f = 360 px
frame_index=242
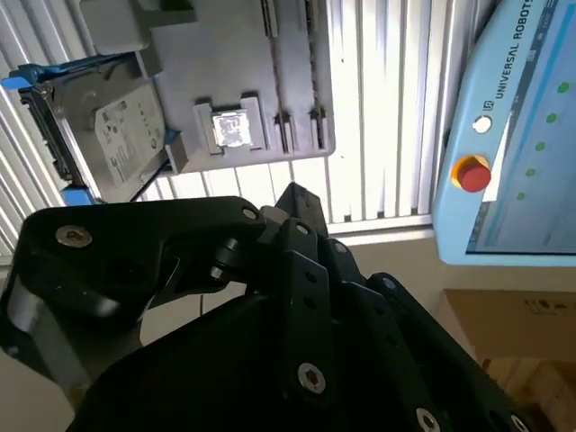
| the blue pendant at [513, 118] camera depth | 33.4 centimetres |
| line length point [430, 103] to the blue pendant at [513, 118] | 7.6 centimetres |
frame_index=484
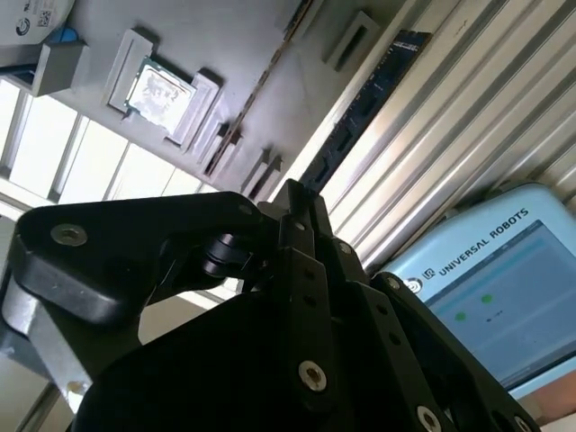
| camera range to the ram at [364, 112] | 14.2 centimetres |
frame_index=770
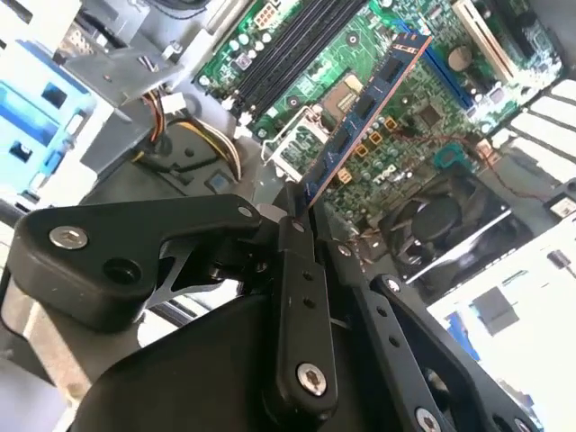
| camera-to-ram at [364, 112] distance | 14.0 centimetres |
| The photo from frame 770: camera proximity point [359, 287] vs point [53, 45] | point [359, 287] |
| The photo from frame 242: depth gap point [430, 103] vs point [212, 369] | 29.3 centimetres |
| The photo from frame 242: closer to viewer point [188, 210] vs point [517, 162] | point [188, 210] |
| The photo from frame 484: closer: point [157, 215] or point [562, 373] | point [157, 215] |
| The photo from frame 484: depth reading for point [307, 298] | 8.2 centimetres |
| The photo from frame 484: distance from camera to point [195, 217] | 9.7 centimetres |
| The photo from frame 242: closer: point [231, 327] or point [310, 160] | point [231, 327] |
